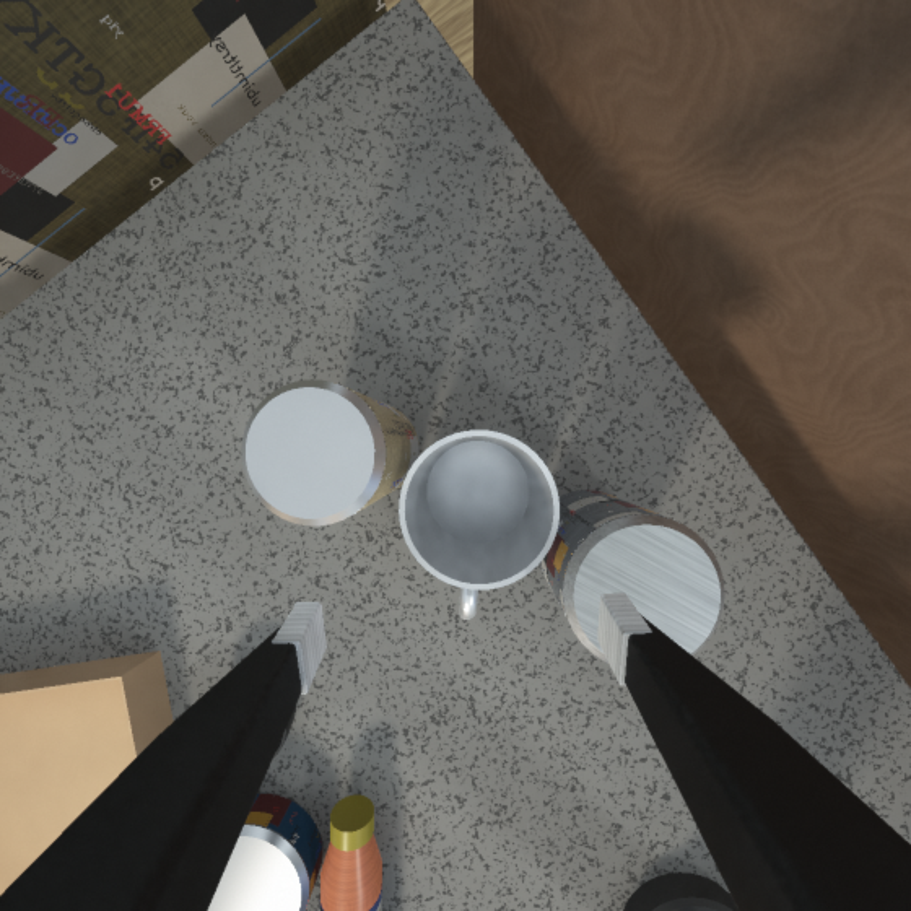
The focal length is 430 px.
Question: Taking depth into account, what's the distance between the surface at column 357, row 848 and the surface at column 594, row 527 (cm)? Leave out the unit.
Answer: 27

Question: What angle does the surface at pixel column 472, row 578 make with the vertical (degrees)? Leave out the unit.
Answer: 3

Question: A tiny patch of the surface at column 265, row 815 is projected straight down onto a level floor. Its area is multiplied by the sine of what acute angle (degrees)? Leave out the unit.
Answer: 0

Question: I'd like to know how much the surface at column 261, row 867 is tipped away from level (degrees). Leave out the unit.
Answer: 0

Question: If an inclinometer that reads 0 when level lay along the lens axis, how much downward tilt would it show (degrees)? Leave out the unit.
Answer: 87

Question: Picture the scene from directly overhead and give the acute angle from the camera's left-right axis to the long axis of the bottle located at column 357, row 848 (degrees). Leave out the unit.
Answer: 89

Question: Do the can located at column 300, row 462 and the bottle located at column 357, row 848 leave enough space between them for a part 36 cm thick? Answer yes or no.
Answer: No

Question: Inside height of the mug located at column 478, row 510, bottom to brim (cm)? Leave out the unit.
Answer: 8

